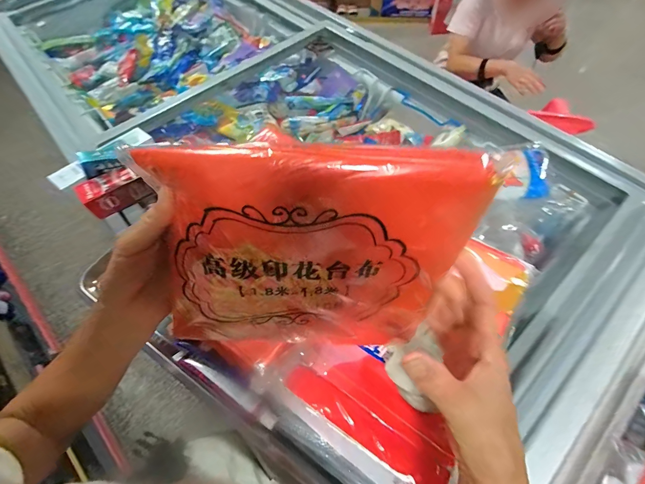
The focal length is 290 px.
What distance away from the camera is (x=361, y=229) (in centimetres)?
18.5

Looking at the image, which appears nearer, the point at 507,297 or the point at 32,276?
the point at 507,297

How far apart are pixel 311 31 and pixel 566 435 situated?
0.986 metres

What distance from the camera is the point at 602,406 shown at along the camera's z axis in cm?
41.1

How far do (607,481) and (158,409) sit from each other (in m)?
1.287

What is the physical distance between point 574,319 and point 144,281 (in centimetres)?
54.1

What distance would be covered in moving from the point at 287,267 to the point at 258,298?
1.60 inches

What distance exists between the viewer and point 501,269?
397 millimetres

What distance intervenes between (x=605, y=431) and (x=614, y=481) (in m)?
0.057

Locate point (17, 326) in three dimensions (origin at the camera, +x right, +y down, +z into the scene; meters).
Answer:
(-1.088, 0.303, 1.035)

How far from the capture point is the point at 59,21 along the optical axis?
3.505ft

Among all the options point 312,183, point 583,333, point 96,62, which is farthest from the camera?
point 96,62

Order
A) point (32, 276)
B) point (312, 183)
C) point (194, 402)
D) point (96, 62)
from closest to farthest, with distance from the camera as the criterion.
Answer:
1. point (312, 183)
2. point (96, 62)
3. point (194, 402)
4. point (32, 276)

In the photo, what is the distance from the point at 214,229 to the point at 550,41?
1.412m

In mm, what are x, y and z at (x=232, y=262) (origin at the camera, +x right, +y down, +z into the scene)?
(-62, 14, 198)

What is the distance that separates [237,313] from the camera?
0.779ft

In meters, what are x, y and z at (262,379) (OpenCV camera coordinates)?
(-0.073, 0.167, 0.352)

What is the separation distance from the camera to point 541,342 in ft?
1.317

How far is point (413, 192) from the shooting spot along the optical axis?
0.176m

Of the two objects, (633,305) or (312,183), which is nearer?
(312,183)

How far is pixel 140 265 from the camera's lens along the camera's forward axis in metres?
0.224

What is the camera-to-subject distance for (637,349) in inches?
17.23

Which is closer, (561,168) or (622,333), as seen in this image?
(622,333)
